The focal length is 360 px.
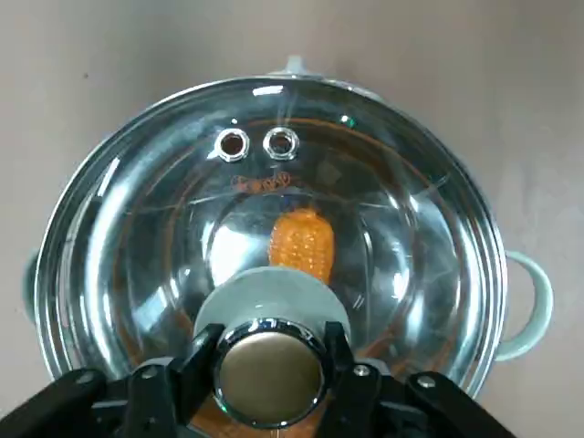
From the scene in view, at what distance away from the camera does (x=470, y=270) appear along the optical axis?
201mm

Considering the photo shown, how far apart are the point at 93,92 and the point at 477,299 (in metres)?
0.335

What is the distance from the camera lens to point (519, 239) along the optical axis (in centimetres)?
32.3

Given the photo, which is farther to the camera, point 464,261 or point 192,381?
point 464,261

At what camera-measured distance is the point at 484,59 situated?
299 mm

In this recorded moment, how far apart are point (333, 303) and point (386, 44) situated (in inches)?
9.44

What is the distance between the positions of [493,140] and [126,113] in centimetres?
32.2

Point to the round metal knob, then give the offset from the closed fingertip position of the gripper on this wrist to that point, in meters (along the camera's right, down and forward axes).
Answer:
(270, 381), offset (0.000, 0.009, -0.023)

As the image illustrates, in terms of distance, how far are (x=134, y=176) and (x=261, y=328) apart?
11.4 centimetres

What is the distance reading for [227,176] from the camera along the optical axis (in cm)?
22.4

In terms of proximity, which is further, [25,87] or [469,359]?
[25,87]

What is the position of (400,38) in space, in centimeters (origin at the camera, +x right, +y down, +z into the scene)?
(9.0, -15.6, 29.7)

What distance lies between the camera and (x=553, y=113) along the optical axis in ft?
1.004

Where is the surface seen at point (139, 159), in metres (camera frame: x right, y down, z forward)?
(-0.082, -0.034, 0.187)

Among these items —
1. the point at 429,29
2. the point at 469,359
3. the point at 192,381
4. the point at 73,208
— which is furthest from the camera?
the point at 429,29

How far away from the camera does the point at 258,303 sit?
0.150m

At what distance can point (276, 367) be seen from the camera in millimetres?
132

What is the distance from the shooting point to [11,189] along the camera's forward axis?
1.036 feet

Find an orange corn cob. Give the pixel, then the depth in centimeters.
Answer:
(303, 244), 24.7 centimeters
